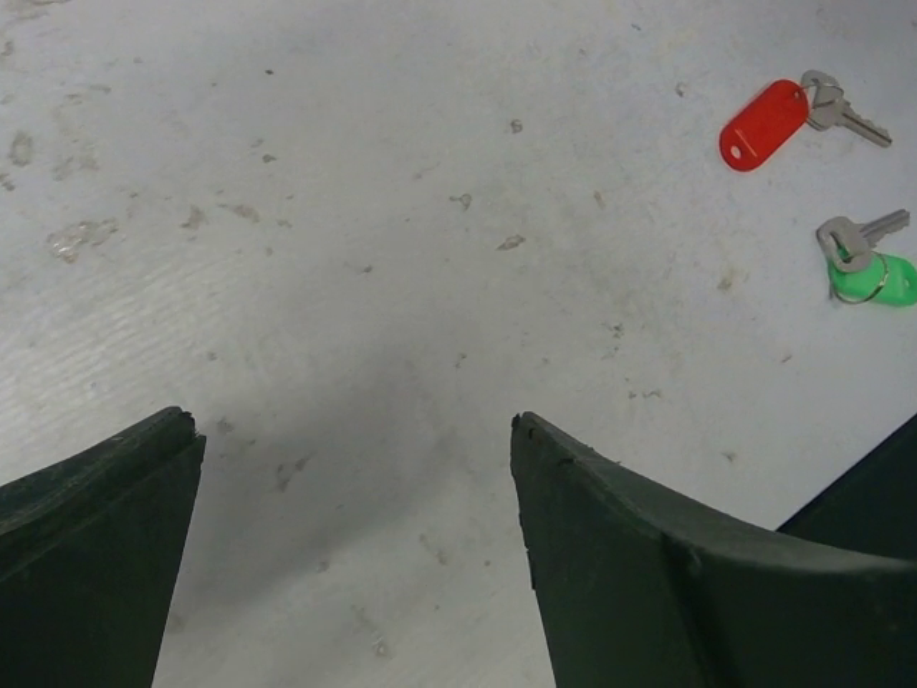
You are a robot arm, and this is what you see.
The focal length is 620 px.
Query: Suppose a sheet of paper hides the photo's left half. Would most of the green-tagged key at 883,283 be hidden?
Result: no
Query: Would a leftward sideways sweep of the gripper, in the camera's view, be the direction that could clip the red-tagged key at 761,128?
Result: no
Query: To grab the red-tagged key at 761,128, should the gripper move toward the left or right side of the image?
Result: right
